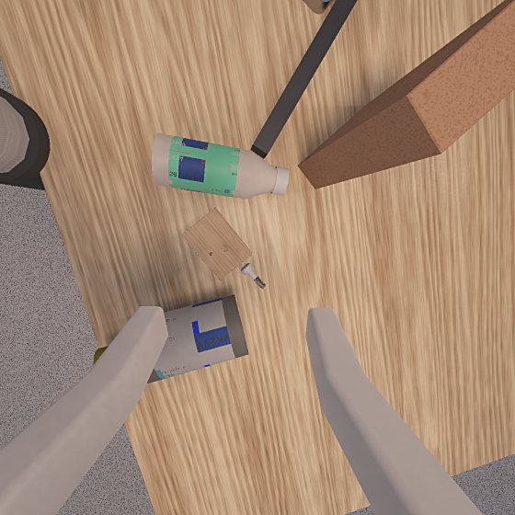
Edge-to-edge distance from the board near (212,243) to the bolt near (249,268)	0.6cm
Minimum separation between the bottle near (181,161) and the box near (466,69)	2.1cm
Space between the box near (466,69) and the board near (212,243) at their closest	10.9cm
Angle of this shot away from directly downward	13°
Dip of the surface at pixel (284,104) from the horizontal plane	0°
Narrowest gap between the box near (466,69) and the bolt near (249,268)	12.3cm
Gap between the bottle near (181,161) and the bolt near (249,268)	7.7cm
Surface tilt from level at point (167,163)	13°
